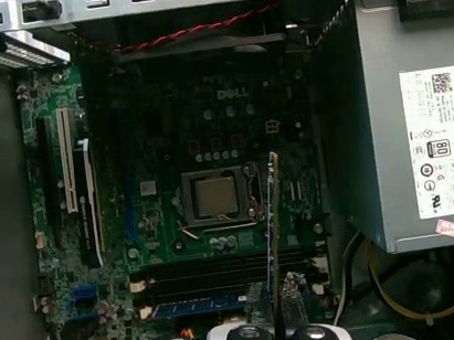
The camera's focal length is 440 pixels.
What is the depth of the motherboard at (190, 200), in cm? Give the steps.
Physical size ≈ 24.2 cm
Endpoints: (33, 214), (319, 189)
Size in the image = √((319 − 33)² + (214 − 189)²) = 287 px
Distance = focal length × physical size / size in the image = 440 × 24.2 / 287 = 37.1 cm
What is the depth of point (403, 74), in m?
0.230
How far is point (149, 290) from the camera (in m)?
0.356
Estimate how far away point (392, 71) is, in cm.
23.0
